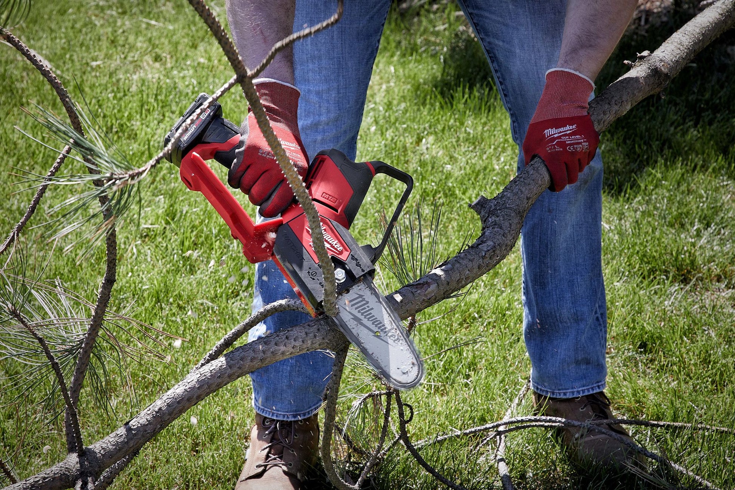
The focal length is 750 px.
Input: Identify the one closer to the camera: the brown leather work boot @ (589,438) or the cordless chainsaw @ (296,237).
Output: the cordless chainsaw
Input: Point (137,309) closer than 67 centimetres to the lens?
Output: no
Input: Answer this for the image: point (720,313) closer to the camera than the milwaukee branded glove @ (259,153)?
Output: no
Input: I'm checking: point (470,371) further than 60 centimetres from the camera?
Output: yes
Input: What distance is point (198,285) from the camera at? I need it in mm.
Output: 1561 millimetres
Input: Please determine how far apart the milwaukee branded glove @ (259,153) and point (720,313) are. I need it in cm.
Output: 99.5 centimetres
